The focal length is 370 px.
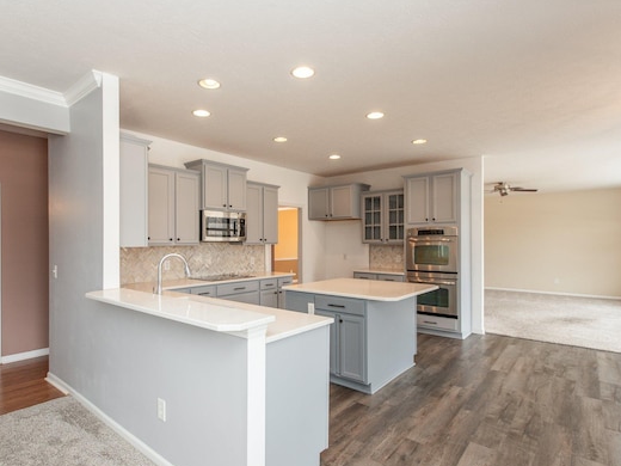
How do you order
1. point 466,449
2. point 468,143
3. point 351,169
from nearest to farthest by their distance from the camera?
1. point 466,449
2. point 468,143
3. point 351,169

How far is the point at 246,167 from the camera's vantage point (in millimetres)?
5380

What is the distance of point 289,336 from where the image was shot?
194 cm

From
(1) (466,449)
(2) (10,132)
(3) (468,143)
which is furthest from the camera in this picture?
(3) (468,143)

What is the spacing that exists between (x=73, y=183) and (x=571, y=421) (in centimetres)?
439

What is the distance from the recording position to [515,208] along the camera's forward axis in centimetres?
994

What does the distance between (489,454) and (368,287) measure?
1.66m

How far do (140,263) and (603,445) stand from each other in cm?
441

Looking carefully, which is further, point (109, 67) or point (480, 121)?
point (480, 121)

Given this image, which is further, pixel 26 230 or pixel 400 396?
pixel 26 230

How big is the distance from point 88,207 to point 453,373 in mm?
3759

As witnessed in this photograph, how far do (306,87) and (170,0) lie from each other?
4.35 feet

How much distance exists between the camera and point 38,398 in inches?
115

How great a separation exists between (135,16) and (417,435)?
3179 millimetres

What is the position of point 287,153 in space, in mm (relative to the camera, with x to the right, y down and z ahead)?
(-343, -1120, 5206)

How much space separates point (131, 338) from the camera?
2342 millimetres

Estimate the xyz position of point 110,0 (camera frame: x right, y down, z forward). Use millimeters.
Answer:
(-1015, -1174, 1817)

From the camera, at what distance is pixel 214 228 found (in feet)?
15.0

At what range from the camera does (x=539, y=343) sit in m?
5.07

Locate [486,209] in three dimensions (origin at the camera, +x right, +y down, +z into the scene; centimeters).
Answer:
(476, -62, 1035)

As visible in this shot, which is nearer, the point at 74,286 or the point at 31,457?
the point at 31,457

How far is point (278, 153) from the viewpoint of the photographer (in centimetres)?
519

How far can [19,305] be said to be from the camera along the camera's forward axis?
155 inches
